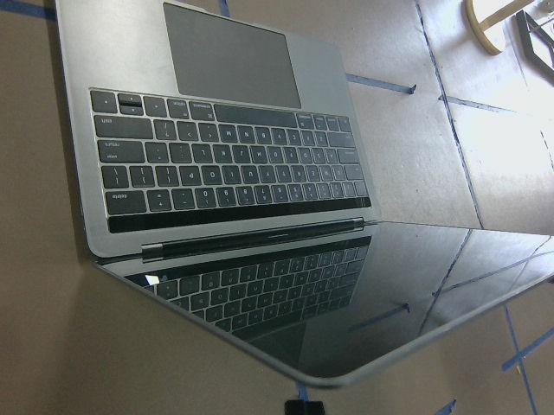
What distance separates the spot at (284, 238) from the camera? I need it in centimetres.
Approximately 36 centimetres.

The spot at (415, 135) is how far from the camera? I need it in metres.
Approximately 0.55 metres.

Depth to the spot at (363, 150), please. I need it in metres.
Approximately 0.46 metres.

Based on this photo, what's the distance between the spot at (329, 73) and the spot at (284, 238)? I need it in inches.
Approximately 8 inches.

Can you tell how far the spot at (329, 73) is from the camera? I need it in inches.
Approximately 18 inches.

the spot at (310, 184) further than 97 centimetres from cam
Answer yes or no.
No.

